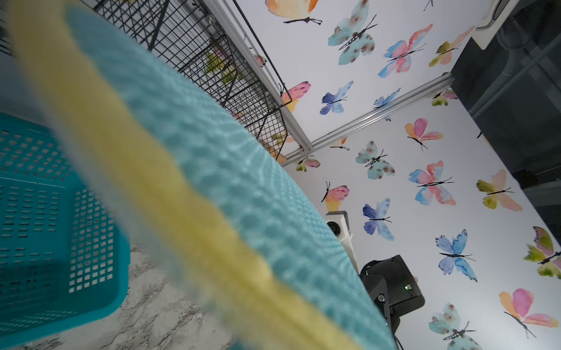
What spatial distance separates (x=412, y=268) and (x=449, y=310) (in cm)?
13.9

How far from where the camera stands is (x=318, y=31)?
0.41 m

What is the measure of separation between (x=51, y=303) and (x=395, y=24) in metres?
0.83

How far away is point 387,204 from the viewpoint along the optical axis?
0.72 meters

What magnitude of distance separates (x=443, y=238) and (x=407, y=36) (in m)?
0.59

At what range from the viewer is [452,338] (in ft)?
1.96

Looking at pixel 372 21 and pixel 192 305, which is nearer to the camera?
pixel 372 21

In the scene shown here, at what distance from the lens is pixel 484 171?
645mm

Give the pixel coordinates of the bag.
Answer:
(242, 197)

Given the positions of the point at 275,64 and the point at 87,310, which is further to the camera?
the point at 275,64

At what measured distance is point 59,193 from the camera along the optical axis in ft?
1.17

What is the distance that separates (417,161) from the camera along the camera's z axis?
714mm

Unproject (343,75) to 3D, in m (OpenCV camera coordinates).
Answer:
(0.173, -0.276, 0.561)

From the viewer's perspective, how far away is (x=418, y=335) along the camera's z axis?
2.054ft

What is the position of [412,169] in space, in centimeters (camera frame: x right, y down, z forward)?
(47.0, -3.1, 71.7)

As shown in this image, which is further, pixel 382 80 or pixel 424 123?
pixel 424 123

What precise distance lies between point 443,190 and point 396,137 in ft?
0.76

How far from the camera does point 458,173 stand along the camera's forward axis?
668 millimetres
